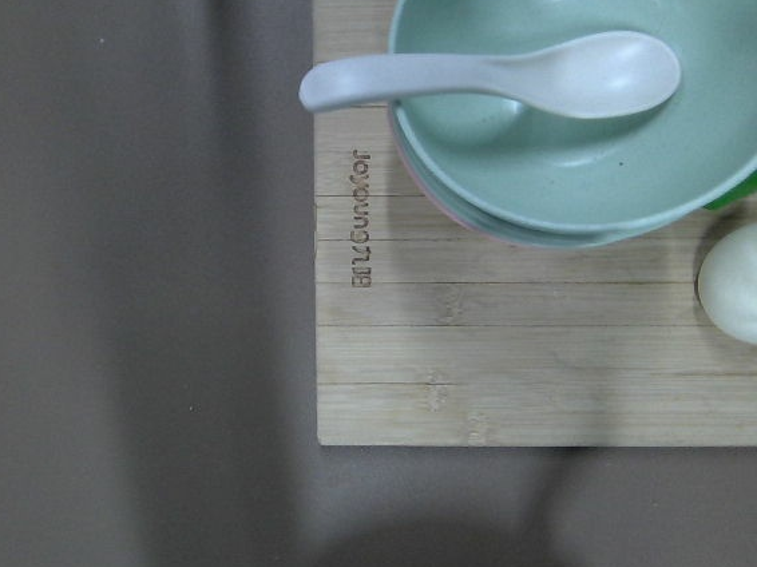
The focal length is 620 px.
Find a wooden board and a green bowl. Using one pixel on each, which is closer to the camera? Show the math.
Wooden board: pixel (479, 341), depth ≈ 32.6 cm
Green bowl: pixel (545, 171), depth ≈ 26.0 cm
Comparison: 26.0 < 32.6
Answer: green bowl
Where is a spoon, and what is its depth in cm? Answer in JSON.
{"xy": [610, 74], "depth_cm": 24.7}
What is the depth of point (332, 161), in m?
0.322
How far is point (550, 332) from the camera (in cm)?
32.5
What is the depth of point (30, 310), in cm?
34.5
